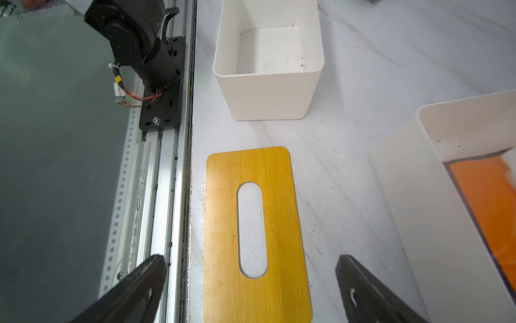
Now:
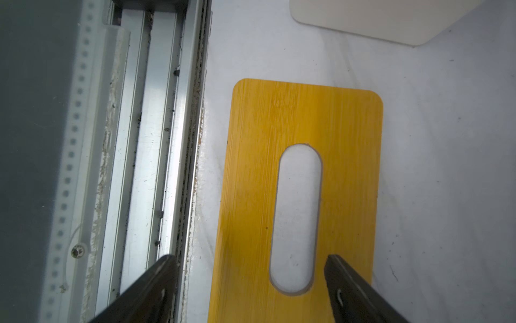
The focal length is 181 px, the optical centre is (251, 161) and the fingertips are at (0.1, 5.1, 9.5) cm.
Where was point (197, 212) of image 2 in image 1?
[192, 235]
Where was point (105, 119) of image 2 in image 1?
[137, 191]
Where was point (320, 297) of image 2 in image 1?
[273, 276]
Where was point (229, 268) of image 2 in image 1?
[214, 267]
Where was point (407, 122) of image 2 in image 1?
[305, 158]
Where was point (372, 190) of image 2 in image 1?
[292, 199]
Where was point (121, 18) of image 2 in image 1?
[146, 137]
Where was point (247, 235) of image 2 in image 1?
[223, 243]
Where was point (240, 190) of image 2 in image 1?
[216, 216]
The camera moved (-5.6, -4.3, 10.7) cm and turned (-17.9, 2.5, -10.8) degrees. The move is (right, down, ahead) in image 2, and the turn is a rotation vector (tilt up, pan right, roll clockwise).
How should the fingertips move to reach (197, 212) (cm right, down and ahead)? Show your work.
In image 1: (192, 235)
Lens distortion: small, but non-square pixels can throw off triangulation
Depth by eye ≈ 15.4 cm
Right of the camera ≈ -4.6 cm
Down from the camera ≈ 4.0 cm
From the fingertips = (right, down, depth) − fingertips = (-4.6, 4.0, 15.4) − (0.1, 5.1, 9.5) = (-4.7, -1.1, 5.9) cm
If I closed now, would that point be between the fingertips? no
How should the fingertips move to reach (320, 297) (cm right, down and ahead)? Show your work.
In image 1: (273, 276)
Lens distortion: small
Corrected for the turn = (273, 276) rotated by (17.9, -2.5, 10.8) degrees = (249, 209)
Shift in y = 209 − 297 = -88 px
Pixels from centre = 209 − 161 = 48 px
Depth = (focal length × move down − pixels from centre × move ahead) ÷ shift = (181 × (-4.3) − 48 × 10.7) ÷ (-88) = (-778.3 − 513.6) ÷ (-88) = -1291.9 ÷ (-88) = 14.7 cm
Right of the camera ≈ 5.7 cm
Down from the camera ≈ 10.3 cm
From the fingertips = (right, down, depth) − fingertips = (5.7, 10.3, 14.7) − (0.1, 5.1, 9.5) = (5.6, 5.2, 5.2) cm
If I closed now, would that point be between the fingertips? no
